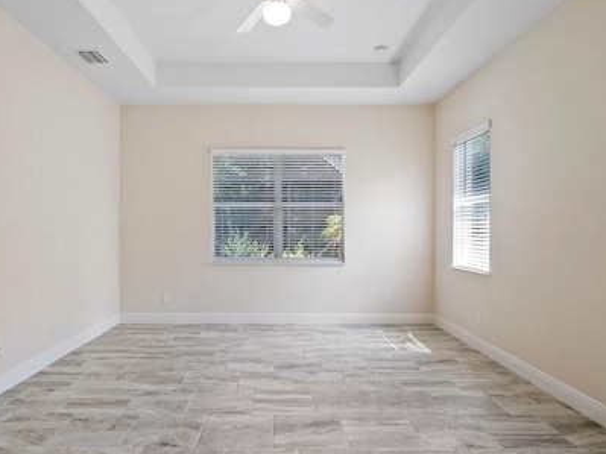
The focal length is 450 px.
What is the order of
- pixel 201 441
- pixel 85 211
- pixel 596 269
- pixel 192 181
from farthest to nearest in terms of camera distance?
pixel 192 181
pixel 85 211
pixel 596 269
pixel 201 441

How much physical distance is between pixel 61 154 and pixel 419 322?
14.7 feet

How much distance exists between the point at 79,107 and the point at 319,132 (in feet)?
9.16

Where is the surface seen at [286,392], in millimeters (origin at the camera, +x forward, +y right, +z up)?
(3218, -130, -1207)

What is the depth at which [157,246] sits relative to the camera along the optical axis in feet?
18.2

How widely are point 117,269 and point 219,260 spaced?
4.20 feet

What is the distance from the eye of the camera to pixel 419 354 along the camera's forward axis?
432 cm

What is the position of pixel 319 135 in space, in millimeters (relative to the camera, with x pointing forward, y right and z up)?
(5697, 194, 1151)

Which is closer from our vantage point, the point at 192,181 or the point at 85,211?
the point at 85,211

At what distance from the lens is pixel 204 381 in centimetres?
341

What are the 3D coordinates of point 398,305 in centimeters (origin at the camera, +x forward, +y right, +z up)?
(573, 119, -101)

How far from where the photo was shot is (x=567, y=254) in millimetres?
3139

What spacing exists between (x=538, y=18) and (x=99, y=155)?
14.2 feet

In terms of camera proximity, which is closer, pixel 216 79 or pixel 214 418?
pixel 214 418

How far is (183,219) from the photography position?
5569mm

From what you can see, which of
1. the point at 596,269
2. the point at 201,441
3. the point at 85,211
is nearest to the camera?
the point at 201,441

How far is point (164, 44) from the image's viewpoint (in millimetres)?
4362

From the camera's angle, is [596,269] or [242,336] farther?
[242,336]

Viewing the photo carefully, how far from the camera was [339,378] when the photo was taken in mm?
3560

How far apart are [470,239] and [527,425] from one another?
2.38 m

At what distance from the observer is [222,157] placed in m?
5.67

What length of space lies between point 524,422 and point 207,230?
3.97 m

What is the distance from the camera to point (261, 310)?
18.4 ft
